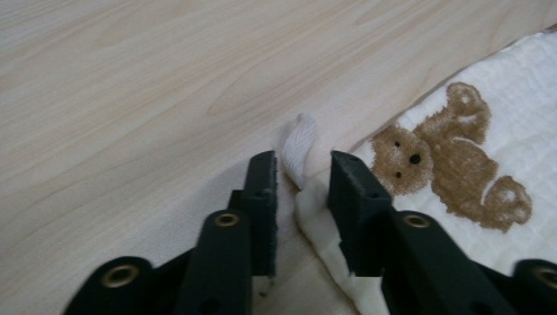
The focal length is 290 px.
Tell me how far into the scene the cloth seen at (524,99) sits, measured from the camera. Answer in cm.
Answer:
Estimated at 14.4 centimeters.
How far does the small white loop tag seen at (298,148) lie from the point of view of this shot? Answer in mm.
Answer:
It's roughly 121 millimeters from the lens.
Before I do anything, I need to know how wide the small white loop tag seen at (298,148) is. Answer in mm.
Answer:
Approximately 11 millimeters.
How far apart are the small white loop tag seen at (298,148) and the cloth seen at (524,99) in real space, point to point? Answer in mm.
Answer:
Close to 122 millimeters.
